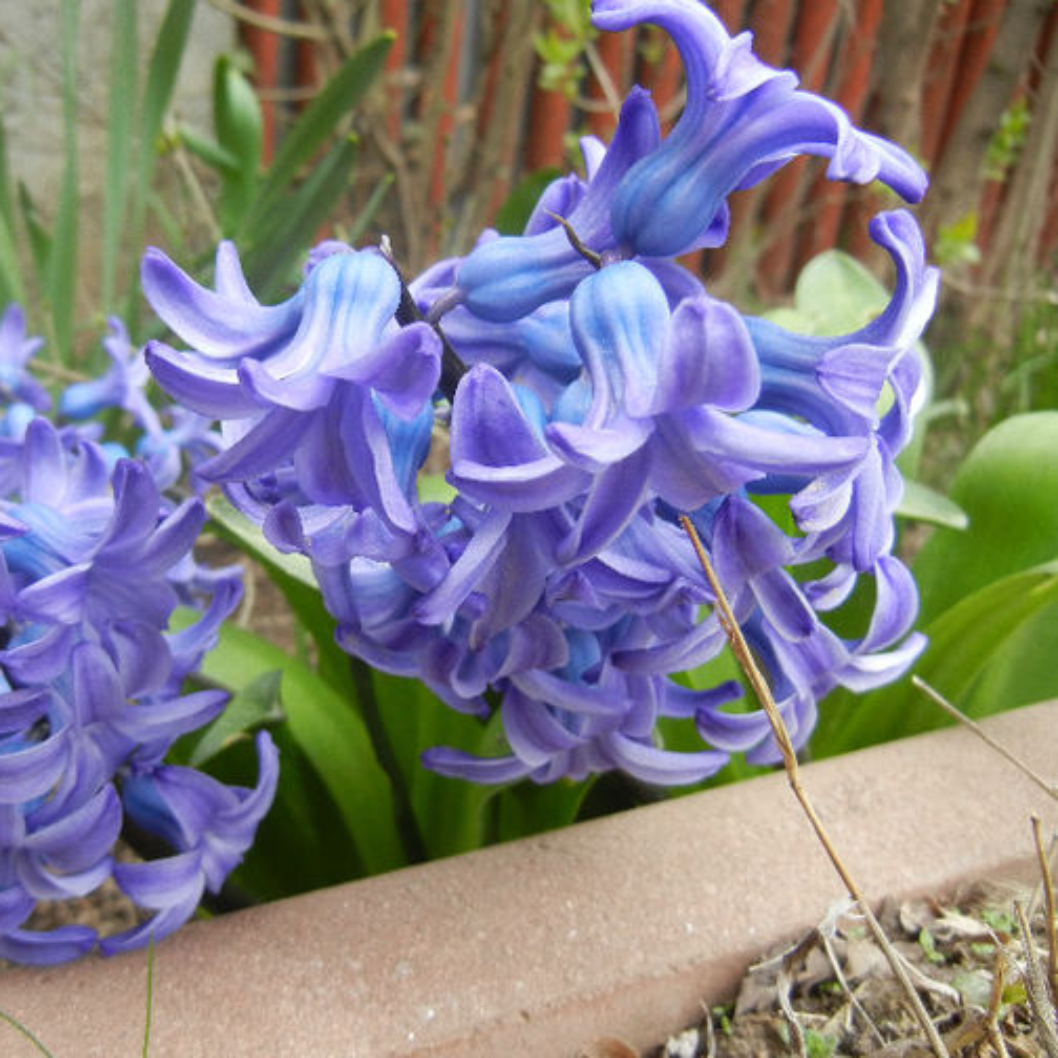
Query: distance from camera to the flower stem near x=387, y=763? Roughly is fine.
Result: 337 mm
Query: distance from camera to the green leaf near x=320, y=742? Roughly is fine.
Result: 357 mm
